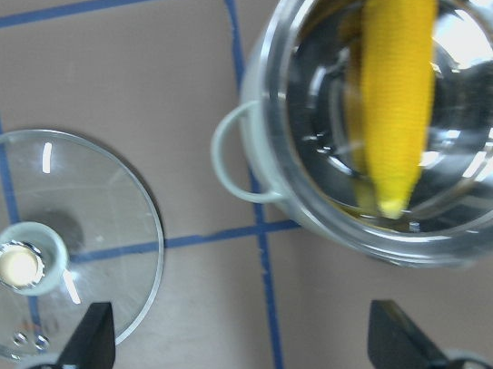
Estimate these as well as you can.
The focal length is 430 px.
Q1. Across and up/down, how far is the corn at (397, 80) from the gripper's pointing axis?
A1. Right: 4.8 in, then up: 3.9 in

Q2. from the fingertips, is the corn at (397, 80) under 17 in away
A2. Yes

